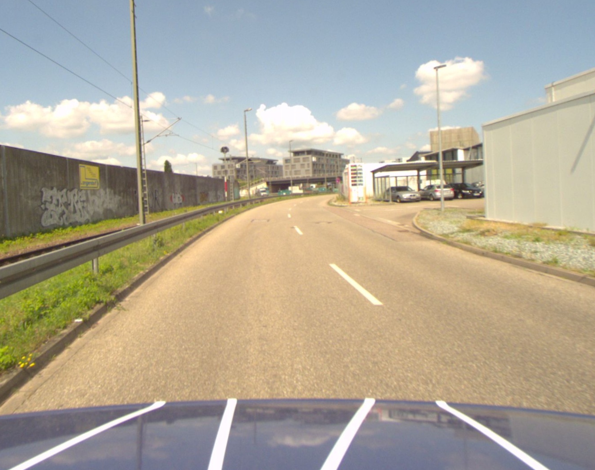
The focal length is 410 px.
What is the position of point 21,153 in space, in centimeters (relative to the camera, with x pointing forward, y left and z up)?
(1629, 1250, 361)

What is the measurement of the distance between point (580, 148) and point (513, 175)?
9.04ft

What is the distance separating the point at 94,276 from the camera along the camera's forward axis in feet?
20.5

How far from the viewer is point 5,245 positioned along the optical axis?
14.3m

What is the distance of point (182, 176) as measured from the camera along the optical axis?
44.2m

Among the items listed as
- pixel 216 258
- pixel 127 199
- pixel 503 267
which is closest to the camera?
pixel 503 267

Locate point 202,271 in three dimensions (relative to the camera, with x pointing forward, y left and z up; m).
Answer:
(8.47, 2.09, -0.77)

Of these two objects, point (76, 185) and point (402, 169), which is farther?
point (402, 169)

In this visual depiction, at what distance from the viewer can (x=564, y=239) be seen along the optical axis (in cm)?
1067

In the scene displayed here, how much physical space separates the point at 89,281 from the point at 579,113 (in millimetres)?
11493

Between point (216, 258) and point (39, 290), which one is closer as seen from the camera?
point (39, 290)

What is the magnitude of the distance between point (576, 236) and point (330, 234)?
6.97m

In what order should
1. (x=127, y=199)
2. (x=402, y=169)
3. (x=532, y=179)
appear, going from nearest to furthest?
(x=532, y=179) → (x=127, y=199) → (x=402, y=169)

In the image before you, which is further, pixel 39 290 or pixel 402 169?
pixel 402 169

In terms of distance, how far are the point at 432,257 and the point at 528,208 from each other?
14.0 ft

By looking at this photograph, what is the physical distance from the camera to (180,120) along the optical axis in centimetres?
2787

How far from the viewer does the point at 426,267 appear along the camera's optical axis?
9.34 metres

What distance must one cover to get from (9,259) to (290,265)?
889 cm

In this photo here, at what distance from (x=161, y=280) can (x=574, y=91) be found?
535 inches

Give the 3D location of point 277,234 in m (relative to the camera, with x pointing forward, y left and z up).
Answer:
(15.83, 0.95, 0.07)

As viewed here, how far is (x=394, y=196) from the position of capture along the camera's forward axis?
37.1 metres

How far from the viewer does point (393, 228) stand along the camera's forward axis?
1720cm

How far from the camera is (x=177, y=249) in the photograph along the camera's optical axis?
10.7 meters
